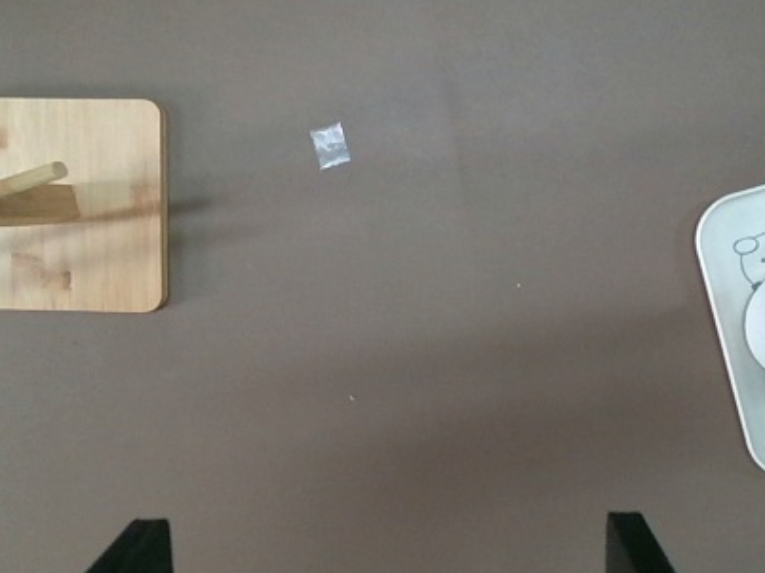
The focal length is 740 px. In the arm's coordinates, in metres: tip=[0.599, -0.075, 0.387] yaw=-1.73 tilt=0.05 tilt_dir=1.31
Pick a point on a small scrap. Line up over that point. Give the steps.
Small scrap: at (328, 145)
Where the gripper would land: (450, 292)
Error right in the picture ≈ -0.089 m
Error up in the picture ≈ 0.112 m
Picture right, in the arm's axes = (cos(yaw), sin(yaw)) = (cos(-1.73), sin(-1.73)) = (-0.159, -0.987)
Picture up, in the arm's axes = (-sin(yaw), cos(yaw)) = (0.987, -0.159)
Move = error right · picture right + error up · picture up = -0.089 · (-0.159, -0.987) + 0.112 · (0.987, -0.159) = (0.125, 0.070) m
New position = tip + move = (0.599, -0.075) + (0.125, 0.070) = (0.724, -0.005) m
Distance to move = √(0.125² + 0.070²) = 0.143 m
Lined up before the move (within 0.02 m)? 0.143 ≥ 0.02, so no
